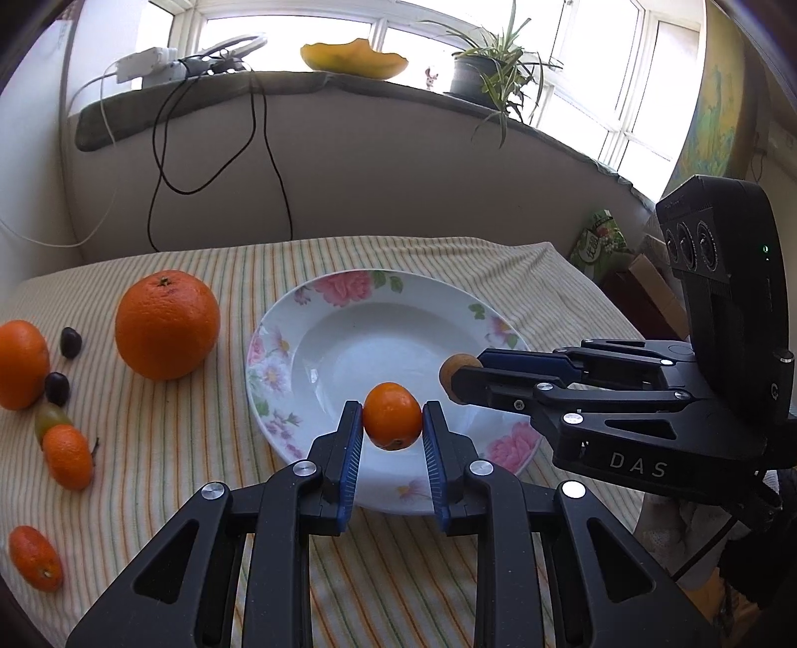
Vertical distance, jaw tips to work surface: 4 cm
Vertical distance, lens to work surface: 16 cm
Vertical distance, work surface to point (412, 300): 2 cm
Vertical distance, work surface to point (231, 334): 0 cm
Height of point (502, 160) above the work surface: 9 cm
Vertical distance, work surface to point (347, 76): 19 cm
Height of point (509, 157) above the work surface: 10 cm
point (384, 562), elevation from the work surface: 0 cm
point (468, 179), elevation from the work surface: 4 cm
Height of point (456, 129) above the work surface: 13 cm
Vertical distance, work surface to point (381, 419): 6 cm
